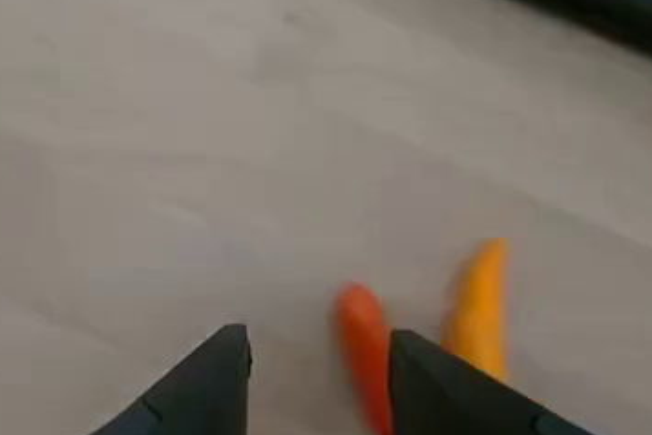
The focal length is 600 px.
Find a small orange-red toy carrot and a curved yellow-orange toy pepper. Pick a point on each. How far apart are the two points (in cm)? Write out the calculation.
Small orange-red toy carrot: pixel (364, 329), depth ≈ 17.3 cm
Curved yellow-orange toy pepper: pixel (473, 329), depth ≈ 16.9 cm
Offset in the image plane ≈ 3.1 cm
Depth offset = 17.3 - 16.9 = 0.4 cm
Total distance = √(offset in the image plane² + depth offset²) = √(3.1² + 0.4²) = 3.1 cm
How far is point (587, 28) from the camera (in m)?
0.20
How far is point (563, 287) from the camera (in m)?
0.18
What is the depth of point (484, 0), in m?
0.20
